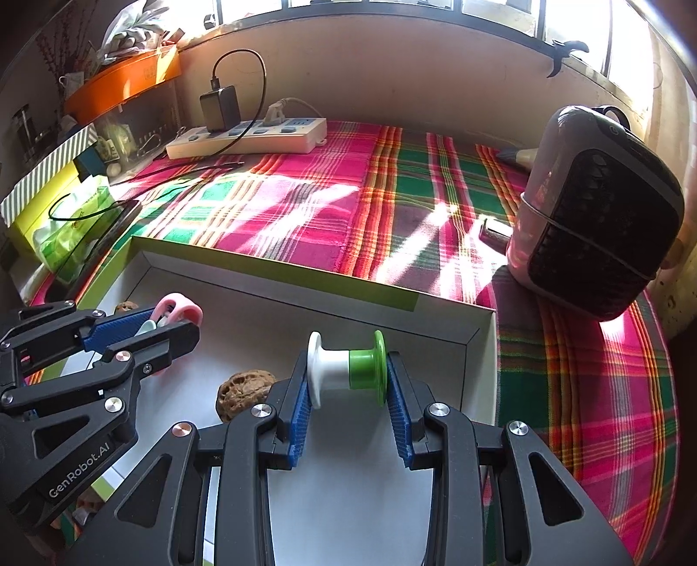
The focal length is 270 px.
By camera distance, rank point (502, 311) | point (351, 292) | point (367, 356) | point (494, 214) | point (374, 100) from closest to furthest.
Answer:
point (367, 356) → point (351, 292) → point (502, 311) → point (494, 214) → point (374, 100)

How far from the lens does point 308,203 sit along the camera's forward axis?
21.6cm

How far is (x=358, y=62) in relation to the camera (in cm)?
30.6

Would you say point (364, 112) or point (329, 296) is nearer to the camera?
point (329, 296)

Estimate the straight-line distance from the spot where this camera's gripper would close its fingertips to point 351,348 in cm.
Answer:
1.1

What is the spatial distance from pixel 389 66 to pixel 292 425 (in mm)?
457

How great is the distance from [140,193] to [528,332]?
1.413 feet

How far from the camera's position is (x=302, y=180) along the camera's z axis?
0.243 m

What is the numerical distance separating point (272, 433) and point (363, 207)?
7.35 inches

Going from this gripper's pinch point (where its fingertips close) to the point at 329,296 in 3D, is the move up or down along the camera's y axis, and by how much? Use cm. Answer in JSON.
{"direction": "up", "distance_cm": 3.4}

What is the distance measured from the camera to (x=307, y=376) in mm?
100

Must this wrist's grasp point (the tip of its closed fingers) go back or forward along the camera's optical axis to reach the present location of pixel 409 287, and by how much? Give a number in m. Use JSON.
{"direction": "forward", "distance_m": 0.035}

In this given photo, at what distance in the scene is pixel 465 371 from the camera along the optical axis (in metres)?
0.126

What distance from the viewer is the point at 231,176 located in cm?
25.6

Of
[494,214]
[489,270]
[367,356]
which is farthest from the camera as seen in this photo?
[494,214]

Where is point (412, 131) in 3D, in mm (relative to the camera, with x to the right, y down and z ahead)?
(99, -240, 341)

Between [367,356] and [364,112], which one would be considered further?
[364,112]

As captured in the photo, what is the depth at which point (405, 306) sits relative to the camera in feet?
0.409

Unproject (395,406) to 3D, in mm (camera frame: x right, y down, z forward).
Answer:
(18, 41, 89)

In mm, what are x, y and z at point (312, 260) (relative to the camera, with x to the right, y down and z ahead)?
(-23, -21, 178)

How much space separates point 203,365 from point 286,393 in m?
0.073

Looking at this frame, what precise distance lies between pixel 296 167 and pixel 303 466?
268 millimetres

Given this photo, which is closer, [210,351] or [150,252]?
[210,351]

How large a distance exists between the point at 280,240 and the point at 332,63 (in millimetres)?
353

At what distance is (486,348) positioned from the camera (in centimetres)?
10.6

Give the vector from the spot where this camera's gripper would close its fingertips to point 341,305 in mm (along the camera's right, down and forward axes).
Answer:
(-4, -30, 9)

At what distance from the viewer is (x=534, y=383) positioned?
122mm
